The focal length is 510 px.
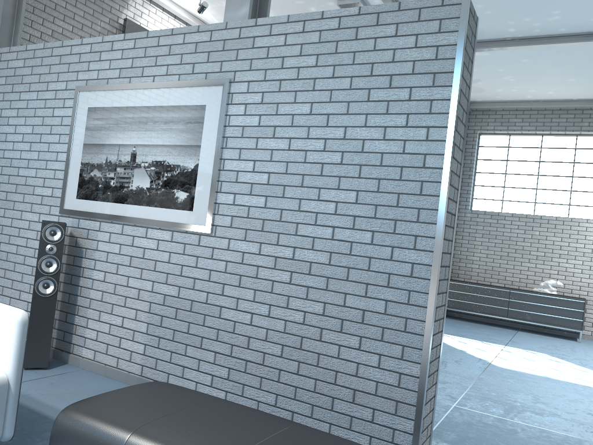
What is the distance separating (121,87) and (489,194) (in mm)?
7678

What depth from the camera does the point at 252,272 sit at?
314cm

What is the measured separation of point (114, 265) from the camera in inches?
146

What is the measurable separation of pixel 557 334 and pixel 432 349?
7.25 metres

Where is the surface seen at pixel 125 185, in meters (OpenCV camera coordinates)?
(-1.23, -0.27, 3.69)

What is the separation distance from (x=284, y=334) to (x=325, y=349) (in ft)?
0.90

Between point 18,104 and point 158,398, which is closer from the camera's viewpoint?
point 158,398

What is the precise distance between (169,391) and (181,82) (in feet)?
6.77

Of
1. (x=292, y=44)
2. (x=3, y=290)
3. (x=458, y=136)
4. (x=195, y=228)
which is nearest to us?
(x=458, y=136)

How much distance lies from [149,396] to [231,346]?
0.87 metres

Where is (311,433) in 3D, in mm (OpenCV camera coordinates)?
(62, 879, 2140)

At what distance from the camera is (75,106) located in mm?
4013

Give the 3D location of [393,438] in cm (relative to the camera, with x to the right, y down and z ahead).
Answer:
(50, 112, 266)

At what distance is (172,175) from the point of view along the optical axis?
349cm

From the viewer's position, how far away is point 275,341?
3028mm

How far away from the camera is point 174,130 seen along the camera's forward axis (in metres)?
3.51

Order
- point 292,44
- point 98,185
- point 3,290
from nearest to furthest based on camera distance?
point 292,44 < point 98,185 < point 3,290

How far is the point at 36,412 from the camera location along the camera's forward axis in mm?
2877

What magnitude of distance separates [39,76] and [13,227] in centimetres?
128

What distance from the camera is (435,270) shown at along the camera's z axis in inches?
103

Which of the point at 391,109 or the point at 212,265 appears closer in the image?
the point at 391,109

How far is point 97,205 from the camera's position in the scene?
12.5 ft
